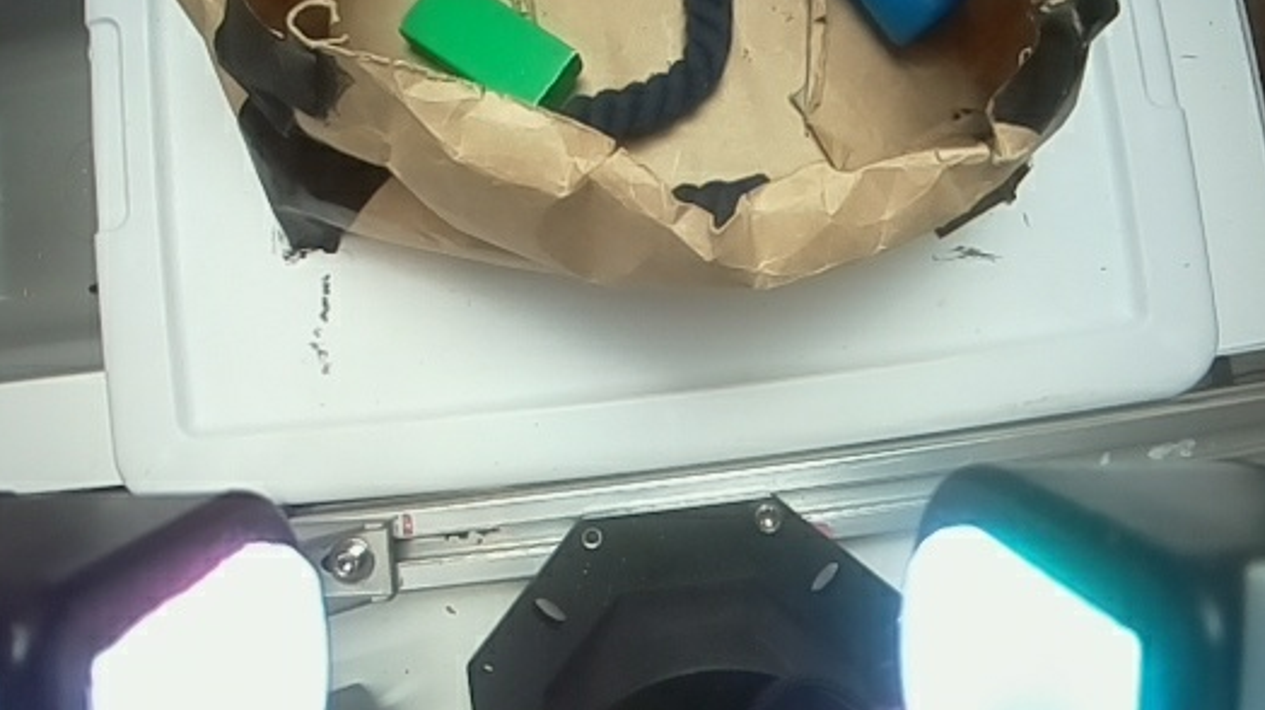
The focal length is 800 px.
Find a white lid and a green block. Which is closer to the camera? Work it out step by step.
White lid: pixel (655, 358), depth ≈ 31.1 cm
Green block: pixel (491, 35), depth ≈ 27.3 cm
Compare the depths: 27.3 < 31.1
Answer: green block
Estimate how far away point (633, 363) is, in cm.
31.2
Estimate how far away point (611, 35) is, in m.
0.293
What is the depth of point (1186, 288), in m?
0.306
